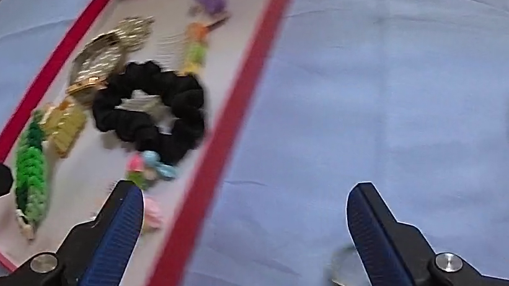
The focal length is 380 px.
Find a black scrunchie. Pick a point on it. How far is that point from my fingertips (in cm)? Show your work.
Where the fingertips would meet: at (245, 193), depth ~ 12.9 cm
Black scrunchie: at (180, 91), depth ~ 22.4 cm
Ahead = object depth - fingertip depth = 22.4 - 12.9 = 9.5 cm
Right of the fingertips ~ -3.8 cm
Down from the fingertips ~ -3.4 cm
Straight-line distance = sqrt(ahead**2 + right**2 + down**2) = sqrt(9.5**2 + (-3.8)**2 + (-3.4)**2) = 10.8 cm
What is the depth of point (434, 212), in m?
0.15
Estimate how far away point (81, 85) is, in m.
0.28
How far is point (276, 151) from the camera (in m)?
0.20
